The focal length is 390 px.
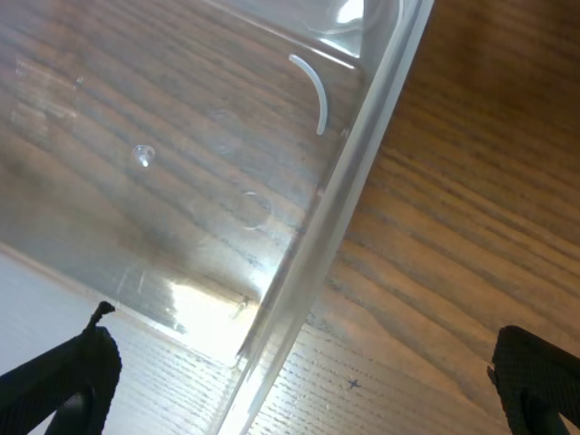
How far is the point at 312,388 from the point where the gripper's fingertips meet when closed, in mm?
117

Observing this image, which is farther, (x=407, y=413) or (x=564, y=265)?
(x=407, y=413)

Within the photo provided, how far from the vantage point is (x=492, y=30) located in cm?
16.5

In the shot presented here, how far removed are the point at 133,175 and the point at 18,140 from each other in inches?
2.65

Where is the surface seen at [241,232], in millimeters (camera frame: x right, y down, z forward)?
(-24, 7, 195)

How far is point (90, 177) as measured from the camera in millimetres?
205

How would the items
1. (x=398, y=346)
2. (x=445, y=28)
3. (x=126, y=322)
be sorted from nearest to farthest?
(x=445, y=28)
(x=398, y=346)
(x=126, y=322)

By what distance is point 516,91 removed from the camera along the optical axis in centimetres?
16.6

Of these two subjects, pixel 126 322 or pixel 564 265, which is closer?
pixel 564 265

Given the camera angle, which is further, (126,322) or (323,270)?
(126,322)

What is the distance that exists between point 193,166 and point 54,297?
10.9 cm

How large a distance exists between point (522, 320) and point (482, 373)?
0.032m

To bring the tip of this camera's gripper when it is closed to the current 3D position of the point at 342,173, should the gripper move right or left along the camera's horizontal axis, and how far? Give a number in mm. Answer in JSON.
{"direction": "right", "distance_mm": 22}

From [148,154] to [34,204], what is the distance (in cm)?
7.2

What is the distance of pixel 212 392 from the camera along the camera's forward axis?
0.209 meters

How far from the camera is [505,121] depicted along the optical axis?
0.168 metres

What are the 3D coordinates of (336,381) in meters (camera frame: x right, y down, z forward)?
(0.023, 0.082, 0.196)

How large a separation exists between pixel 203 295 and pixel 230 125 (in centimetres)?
8.7

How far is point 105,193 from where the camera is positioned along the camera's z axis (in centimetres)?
20.5

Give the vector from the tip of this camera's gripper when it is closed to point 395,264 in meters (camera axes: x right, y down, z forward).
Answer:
(0.047, -0.012, 0.089)

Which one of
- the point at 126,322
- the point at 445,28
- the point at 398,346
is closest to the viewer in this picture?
the point at 445,28

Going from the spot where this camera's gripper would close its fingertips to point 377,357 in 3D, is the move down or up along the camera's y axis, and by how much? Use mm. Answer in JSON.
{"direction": "down", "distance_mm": 34}

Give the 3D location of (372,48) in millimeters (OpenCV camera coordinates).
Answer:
(37, -76, 174)

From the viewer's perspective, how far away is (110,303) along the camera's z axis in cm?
21.2

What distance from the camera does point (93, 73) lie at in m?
0.198

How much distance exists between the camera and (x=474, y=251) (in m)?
0.177

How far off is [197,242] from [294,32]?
11.1 centimetres
